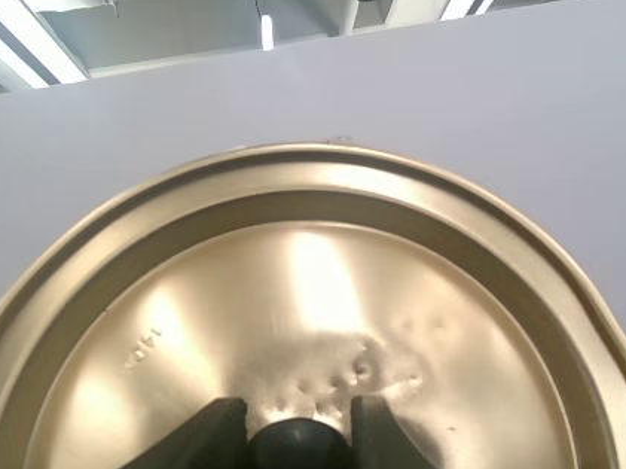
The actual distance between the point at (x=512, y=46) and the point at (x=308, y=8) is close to 2.859 m.
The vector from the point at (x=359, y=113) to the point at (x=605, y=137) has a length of 0.162 m.
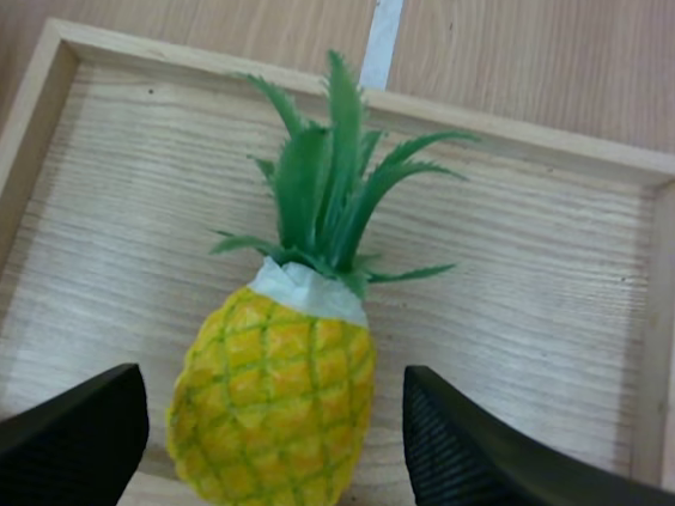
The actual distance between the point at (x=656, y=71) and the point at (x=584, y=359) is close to 0.136 m.
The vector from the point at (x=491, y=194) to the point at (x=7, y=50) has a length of 0.218 m.
